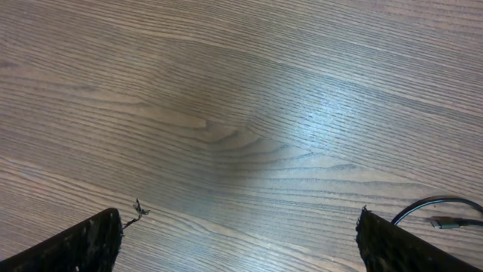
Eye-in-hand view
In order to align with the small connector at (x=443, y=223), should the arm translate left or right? Should be right.
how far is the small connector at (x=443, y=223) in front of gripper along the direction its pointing 14.7 centimeters or so.
